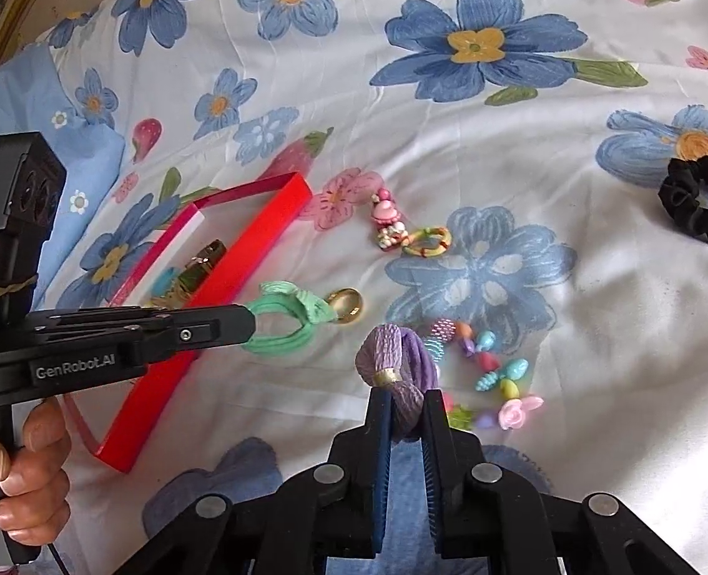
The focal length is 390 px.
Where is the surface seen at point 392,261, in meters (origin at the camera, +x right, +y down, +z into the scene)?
(0.024, -0.016, 0.242)

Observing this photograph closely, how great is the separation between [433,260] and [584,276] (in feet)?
0.29

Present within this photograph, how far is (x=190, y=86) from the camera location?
1.982 ft

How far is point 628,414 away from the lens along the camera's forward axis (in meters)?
0.12

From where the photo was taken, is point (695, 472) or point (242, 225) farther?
point (242, 225)

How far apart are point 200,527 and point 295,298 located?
0.14 meters

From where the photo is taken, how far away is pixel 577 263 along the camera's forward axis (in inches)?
7.20

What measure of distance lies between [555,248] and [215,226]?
0.35 metres

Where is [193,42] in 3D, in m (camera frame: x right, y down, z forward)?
(-0.297, -0.431, 0.538)

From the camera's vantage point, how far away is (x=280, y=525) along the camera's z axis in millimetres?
59

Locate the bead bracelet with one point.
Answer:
(487,371)

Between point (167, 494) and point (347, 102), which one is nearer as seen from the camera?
point (167, 494)

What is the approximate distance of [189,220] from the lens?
1.522ft

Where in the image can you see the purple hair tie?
(398, 365)

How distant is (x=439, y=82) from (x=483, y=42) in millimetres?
98

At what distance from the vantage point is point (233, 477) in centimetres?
16.8

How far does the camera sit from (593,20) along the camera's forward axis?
1.112ft

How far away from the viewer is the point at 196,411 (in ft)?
0.73

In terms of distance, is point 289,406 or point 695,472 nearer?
point 695,472
